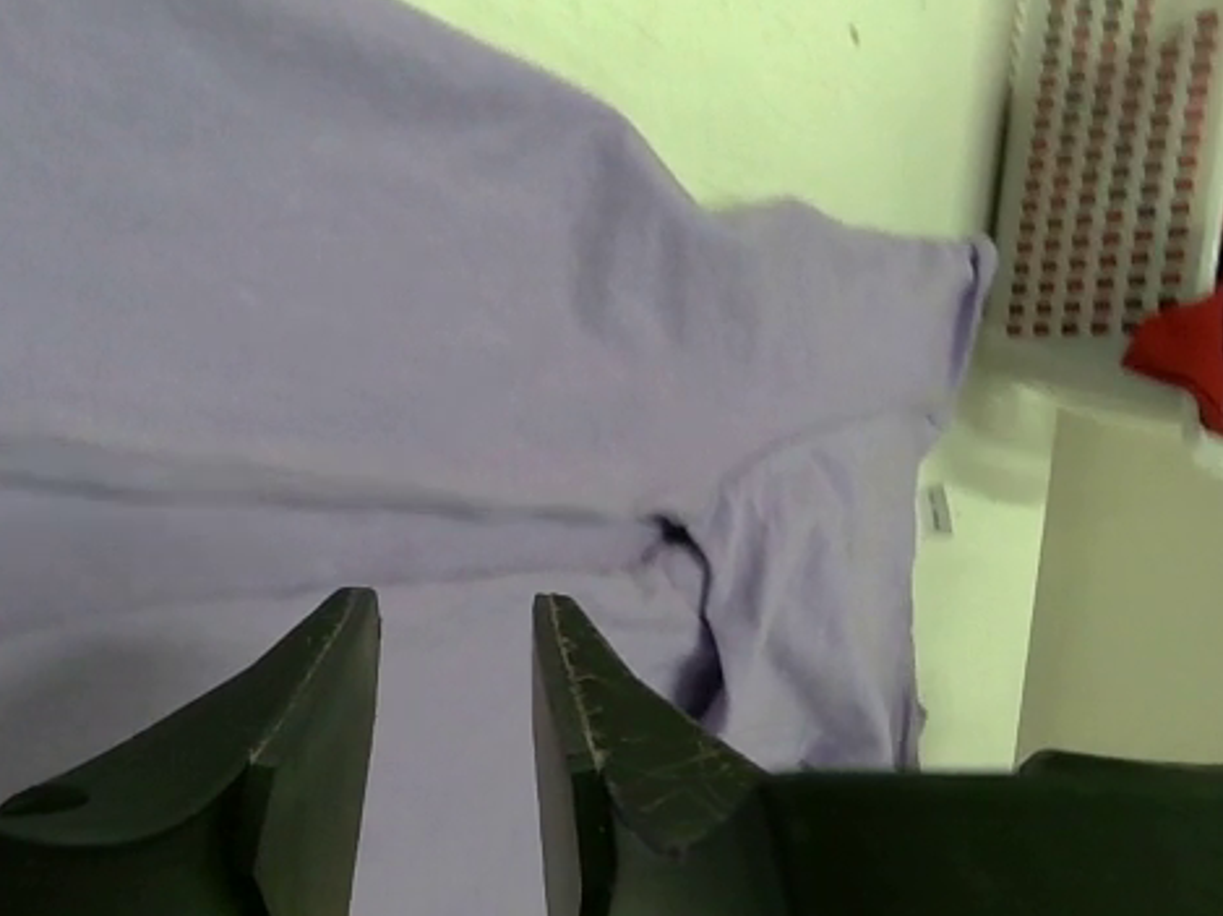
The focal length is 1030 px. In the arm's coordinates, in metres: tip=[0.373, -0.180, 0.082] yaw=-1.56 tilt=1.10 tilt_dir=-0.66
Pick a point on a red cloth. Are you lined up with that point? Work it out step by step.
Red cloth: at (1190, 345)
Spot straight below the gripper: (182, 561)
Gap right in the picture ≈ 0.396 m
Gap up in the picture ≈ 0.050 m
Picture right, in the arm's axes = (cos(yaw), sin(yaw)) = (cos(-1.56), sin(-1.56)) = (0.011, -1.000)
Picture up, in the arm's axes = (-sin(yaw), cos(yaw)) = (1.000, 0.011)
Move = gap right * picture right + gap up * picture up = 0.396 * (0.011, -1.000) + 0.050 * (1.000, 0.011) = (0.054, -0.395) m
New position = tip + move = (0.373, -0.180) + (0.054, -0.395) = (0.427, -0.575) m
Length of the move = sqrt(0.054^2 + (-0.395)^2) = 0.399 m
Lined up (within 0.02 m)? 0.399 >= 0.02, so no
